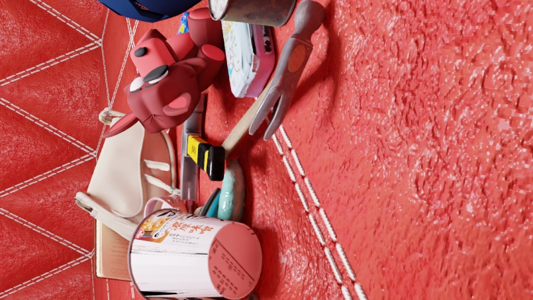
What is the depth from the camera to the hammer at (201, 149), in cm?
84.5
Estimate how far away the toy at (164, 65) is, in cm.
84.1
